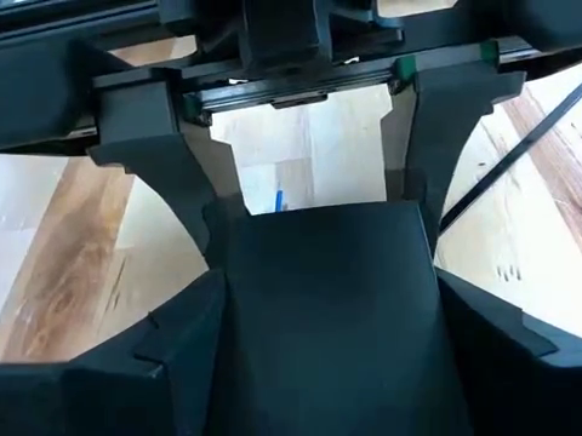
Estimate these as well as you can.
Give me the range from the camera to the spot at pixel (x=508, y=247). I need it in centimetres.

About 13.3cm

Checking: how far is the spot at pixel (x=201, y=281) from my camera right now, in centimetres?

About 9.1cm

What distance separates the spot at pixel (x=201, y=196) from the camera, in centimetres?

About 12.6cm

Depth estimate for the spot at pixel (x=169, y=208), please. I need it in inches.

About 7.0in

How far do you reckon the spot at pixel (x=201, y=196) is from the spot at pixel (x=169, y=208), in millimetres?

About 58mm

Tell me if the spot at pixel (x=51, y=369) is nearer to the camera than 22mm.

No

